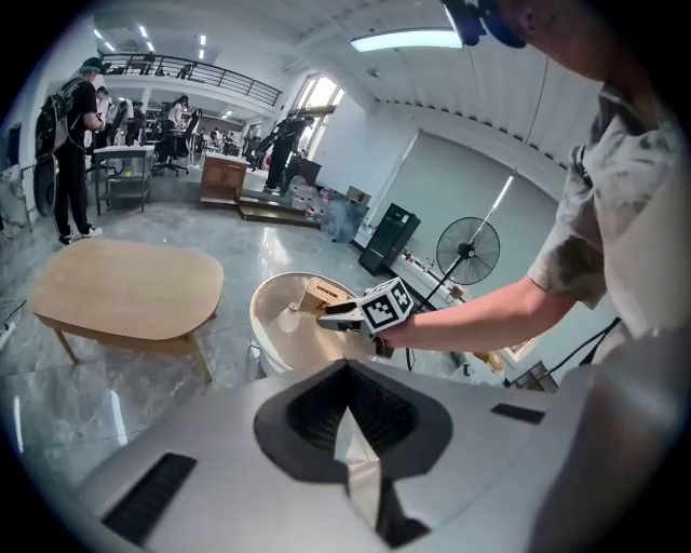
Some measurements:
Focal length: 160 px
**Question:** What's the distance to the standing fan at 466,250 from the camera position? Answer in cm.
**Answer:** about 162.8cm

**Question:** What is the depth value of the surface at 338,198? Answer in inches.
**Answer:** about 108.5in

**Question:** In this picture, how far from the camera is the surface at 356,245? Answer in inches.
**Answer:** about 127.6in

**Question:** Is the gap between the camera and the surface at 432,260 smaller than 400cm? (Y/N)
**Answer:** Y

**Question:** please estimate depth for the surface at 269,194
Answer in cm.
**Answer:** about 278.8cm

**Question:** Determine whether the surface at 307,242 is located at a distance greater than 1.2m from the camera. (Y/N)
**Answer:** Y

